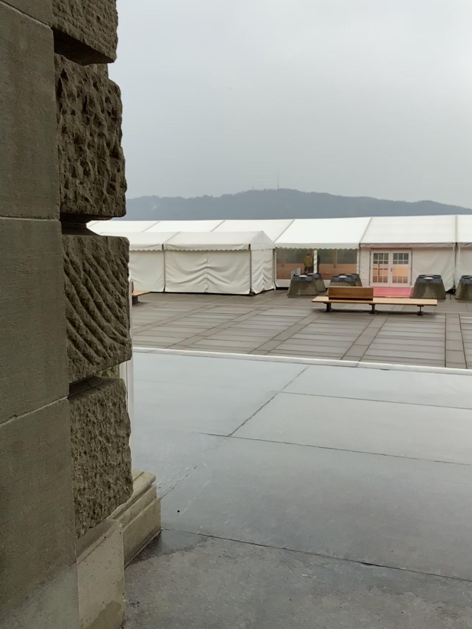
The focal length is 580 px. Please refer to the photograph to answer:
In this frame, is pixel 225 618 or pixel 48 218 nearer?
pixel 48 218

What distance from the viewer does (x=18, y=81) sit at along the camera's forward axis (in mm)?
1461

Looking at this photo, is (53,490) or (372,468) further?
(372,468)

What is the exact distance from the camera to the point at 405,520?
9.58ft

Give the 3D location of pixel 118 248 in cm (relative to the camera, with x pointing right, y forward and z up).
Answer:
(-40, 199, 23)

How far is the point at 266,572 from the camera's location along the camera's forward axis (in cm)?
248

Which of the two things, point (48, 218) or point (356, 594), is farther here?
point (356, 594)

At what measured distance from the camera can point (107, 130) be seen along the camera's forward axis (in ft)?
5.97

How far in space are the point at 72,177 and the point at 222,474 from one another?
2.29 metres

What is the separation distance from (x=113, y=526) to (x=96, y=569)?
0.49ft

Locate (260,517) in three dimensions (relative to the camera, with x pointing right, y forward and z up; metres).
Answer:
(0.13, 2.96, -1.03)

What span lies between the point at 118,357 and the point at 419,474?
224 cm

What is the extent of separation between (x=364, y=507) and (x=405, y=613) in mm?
881

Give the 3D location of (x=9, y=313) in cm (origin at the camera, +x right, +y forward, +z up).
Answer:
(-57, 147, 0)

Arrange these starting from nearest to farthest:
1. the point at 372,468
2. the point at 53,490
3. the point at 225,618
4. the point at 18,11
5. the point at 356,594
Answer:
the point at 18,11 → the point at 53,490 → the point at 225,618 → the point at 356,594 → the point at 372,468

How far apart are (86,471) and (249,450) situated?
2199 millimetres

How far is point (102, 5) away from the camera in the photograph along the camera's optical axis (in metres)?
1.79

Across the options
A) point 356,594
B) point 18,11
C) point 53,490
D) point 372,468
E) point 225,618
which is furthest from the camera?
point 372,468

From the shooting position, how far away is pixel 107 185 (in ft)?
5.98

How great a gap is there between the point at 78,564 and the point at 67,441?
1.37ft

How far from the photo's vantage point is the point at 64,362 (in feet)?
5.50

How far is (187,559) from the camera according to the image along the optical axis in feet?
8.51

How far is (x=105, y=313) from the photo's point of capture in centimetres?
191
